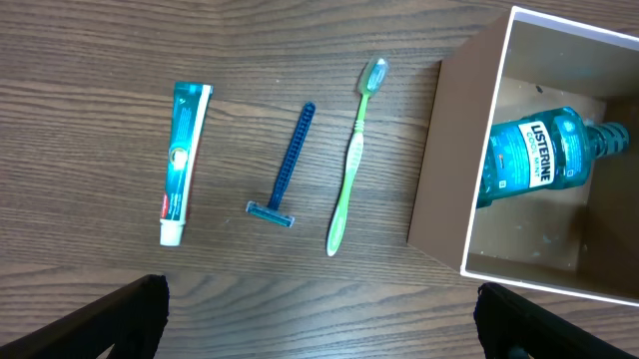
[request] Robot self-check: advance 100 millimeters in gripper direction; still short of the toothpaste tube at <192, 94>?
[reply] yes
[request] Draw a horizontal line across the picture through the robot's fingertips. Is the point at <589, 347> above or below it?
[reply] below
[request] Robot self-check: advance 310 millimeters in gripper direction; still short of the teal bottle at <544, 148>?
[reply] no
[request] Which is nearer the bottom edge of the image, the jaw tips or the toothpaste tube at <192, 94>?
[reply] the jaw tips
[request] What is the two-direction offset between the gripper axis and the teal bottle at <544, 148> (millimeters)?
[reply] right by 198 millimeters, down by 27 millimeters
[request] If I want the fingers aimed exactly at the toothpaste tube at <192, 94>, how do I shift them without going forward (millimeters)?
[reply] left by 114 millimeters, up by 15 millimeters
